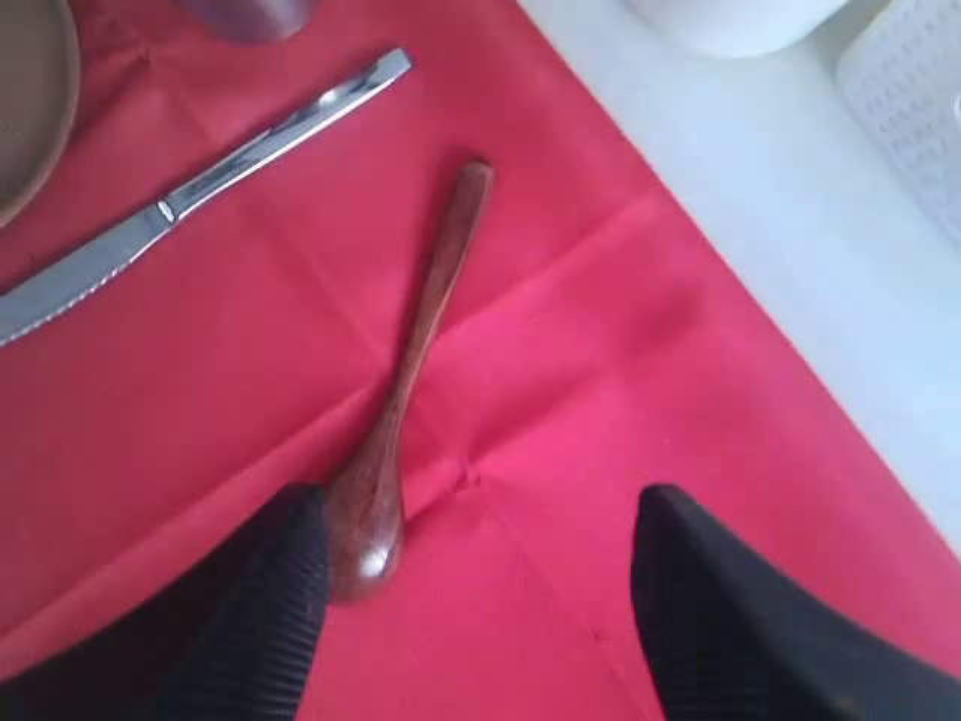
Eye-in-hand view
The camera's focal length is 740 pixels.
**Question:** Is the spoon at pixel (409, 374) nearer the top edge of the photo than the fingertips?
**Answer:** Yes.

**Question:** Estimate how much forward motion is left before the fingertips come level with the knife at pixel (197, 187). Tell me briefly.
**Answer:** Still 187 mm.

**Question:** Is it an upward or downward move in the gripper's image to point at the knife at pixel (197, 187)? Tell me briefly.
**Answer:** Up, in the camera frame.

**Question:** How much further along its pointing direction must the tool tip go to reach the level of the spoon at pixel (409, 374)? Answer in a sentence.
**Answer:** The spoon at pixel (409, 374) is 157 mm ahead.

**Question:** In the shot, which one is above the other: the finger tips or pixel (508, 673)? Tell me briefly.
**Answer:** The finger tips appear above pixel (508, 673) in the shot.

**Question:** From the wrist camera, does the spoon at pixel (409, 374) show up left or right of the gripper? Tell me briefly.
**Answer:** Should be left.

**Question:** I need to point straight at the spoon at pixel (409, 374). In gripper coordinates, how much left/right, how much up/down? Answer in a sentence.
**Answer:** It's 25 mm to the left and 40 mm down.

